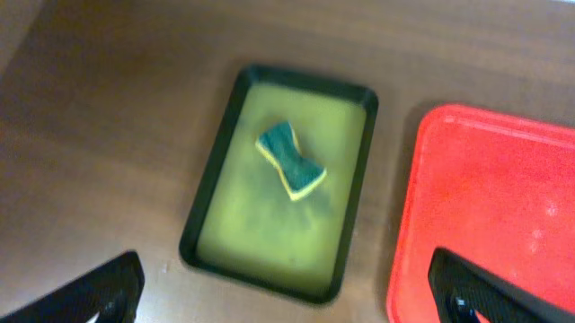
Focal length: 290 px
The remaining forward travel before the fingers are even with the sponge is twenty-four centimetres.
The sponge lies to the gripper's right.
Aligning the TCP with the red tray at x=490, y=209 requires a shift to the right.
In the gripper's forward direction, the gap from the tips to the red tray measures twenty-three centimetres.
